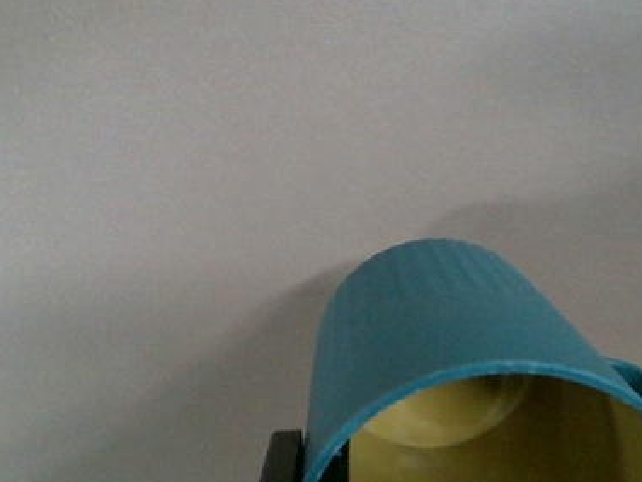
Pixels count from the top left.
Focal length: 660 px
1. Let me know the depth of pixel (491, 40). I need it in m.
It's 0.253 m away.
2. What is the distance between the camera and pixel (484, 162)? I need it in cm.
Pixel (484, 162) sits about 26.5 cm away.
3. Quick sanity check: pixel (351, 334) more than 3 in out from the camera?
Yep
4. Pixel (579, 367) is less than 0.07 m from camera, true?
Nope
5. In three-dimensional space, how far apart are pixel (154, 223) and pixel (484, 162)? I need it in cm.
13.6 cm or so.
